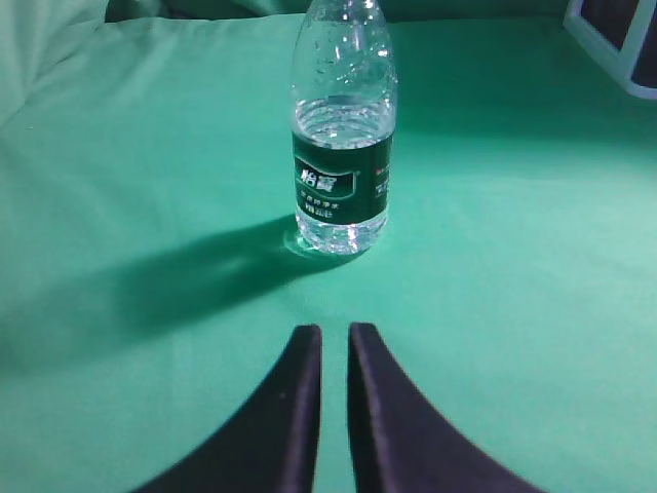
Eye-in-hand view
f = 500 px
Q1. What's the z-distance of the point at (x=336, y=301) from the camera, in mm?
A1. The range from the camera to the point at (x=336, y=301) is 298 mm.

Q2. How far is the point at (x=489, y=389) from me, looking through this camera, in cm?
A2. Relative to the camera, the point at (x=489, y=389) sits at a depth of 25.2 cm.

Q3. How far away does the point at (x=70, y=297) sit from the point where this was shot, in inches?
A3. The point at (x=70, y=297) sits 11.9 in from the camera.

